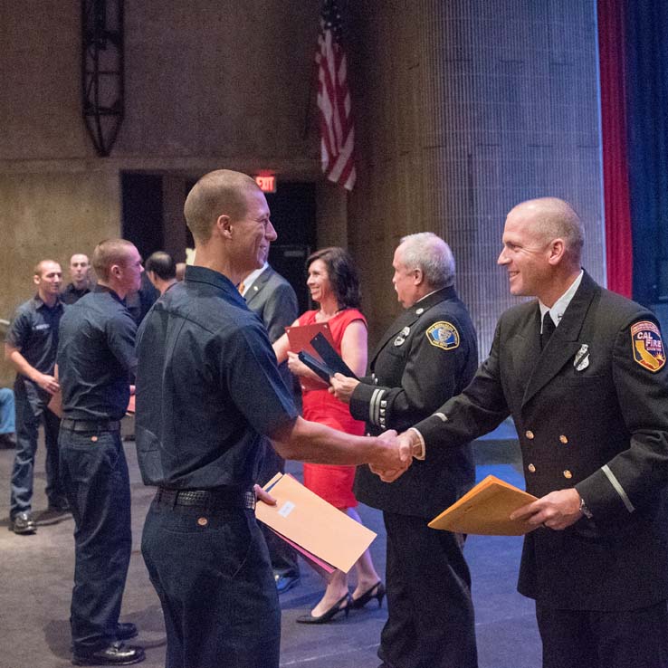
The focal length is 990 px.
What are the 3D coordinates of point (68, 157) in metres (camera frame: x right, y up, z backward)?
(-2.92, 1.95, -10.89)

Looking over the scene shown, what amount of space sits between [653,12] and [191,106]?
5395 mm

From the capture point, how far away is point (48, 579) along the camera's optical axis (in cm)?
525

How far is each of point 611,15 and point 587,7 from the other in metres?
1.17

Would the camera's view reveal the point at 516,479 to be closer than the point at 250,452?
No

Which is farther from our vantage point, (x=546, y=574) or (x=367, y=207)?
(x=367, y=207)

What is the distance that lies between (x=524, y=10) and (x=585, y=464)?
6.98m

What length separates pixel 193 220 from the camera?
2.40 meters

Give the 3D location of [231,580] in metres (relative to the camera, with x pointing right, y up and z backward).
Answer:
(-0.24, -0.58, -2.33)

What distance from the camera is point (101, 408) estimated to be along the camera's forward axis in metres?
4.09

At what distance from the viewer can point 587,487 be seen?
2371 millimetres

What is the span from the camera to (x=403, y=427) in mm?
3482

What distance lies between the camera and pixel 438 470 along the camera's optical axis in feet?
11.5

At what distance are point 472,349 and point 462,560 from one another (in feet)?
2.48

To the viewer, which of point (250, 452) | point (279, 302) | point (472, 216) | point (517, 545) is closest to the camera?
point (250, 452)

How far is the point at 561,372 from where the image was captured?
252 centimetres

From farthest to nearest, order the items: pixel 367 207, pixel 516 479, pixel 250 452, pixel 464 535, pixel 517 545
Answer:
pixel 367 207 → pixel 516 479 → pixel 517 545 → pixel 464 535 → pixel 250 452

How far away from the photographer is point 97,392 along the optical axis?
409 cm

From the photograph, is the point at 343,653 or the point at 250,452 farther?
the point at 343,653

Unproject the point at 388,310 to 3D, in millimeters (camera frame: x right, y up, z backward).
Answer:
(557, 235, -10062)

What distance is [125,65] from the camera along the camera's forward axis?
35.3ft

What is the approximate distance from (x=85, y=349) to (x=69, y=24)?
25.4 ft

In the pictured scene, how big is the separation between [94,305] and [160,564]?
195cm
